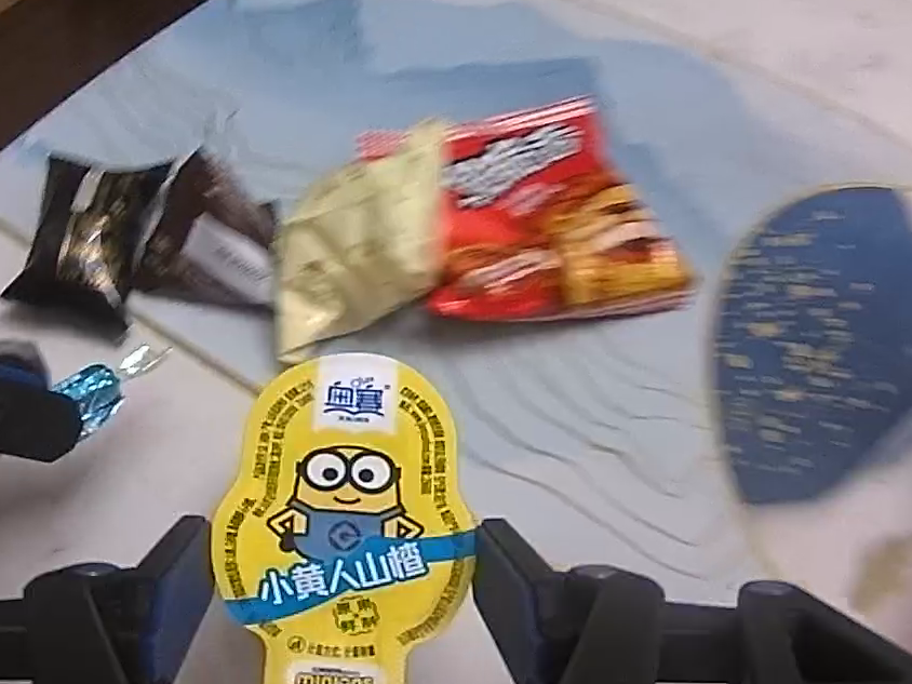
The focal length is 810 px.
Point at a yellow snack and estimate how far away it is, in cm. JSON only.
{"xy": [353, 249], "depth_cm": 24.9}
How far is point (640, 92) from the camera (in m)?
0.352
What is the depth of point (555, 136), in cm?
29.7
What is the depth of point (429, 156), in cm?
25.9
